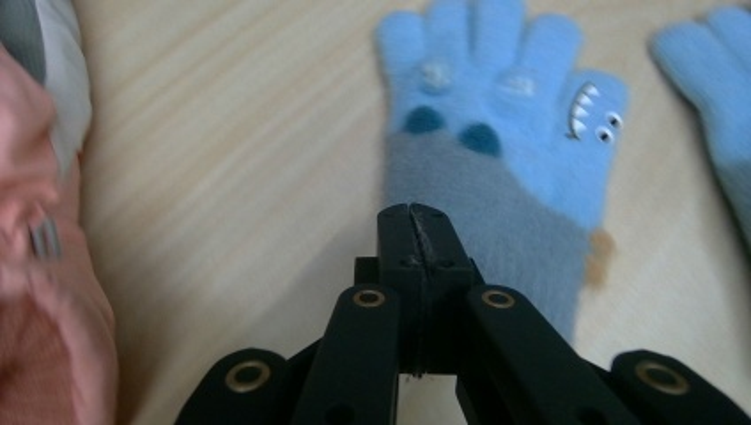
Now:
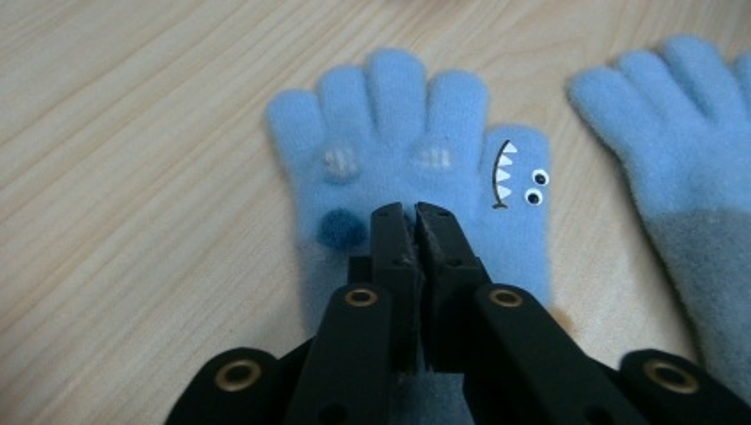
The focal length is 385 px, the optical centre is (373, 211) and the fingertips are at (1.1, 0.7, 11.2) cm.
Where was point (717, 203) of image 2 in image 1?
out of view
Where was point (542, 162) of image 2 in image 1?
[618, 106]
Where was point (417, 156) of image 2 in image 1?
[503, 82]
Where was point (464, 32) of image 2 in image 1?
out of view
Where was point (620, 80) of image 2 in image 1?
[707, 35]
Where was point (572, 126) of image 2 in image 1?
[652, 79]
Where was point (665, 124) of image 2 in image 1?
[748, 77]
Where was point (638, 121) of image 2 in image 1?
[721, 73]
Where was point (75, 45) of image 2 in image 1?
out of view
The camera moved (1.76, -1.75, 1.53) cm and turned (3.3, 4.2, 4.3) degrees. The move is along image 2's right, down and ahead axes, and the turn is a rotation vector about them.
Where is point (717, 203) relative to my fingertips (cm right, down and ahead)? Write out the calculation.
In image 1: out of view, so can't triangulate
Estimated depth ≈ 10.4 cm
Right of the camera = (x - centre x) · depth / focal length = (717 - 373) · 10.4 / 385 = 9.3 cm
Down from the camera = (y - centre y) · depth / focal length = (203 - 211) · 10.4 / 385 = -0.2 cm
Offset = (right, down, depth) - fingertips = (9.3, -0.2, 10.4) - (1.1, 0.7, 11.2) = (8.2, -0.9, -0.8) cm
Would the fingertips close on that exact spot? no
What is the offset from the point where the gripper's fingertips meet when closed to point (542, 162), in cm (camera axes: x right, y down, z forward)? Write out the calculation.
In image 1: (618, 106)
Lens distortion: small
Corrected for the turn = (618, 106) rotated by (-3.3, -4.2, -4.3) degrees = (570, 117)
Disparity in y = 117 - 162 = -45 px
Pixels from centre = 117 - 211 = -94 px
Depth = (focal length · move down - pixels from centre · move ahead) / disparity = (385 · (-1.75) - (-94) · 1.53) / (-45) = (-673.75 - (-143.82)) / (-45) = -529.93 / (-45) = 11.8 cm
Right of the camera = (x - centre x) · depth / focal length = (542 - 373) · 11.8 / 385 = 5.2 cm
Down from the camera = (y - centre y) · depth / focal length = (162 - 211) · 11.8 / 385 = -1.5 cm
Offset = (right, down, depth) - fingertips = (5.2, -1.5, 11.8) - (1.1, 0.7, 11.2) = (4.1, -2.2, 0.6) cm
Would the fingertips close on that exact spot? no
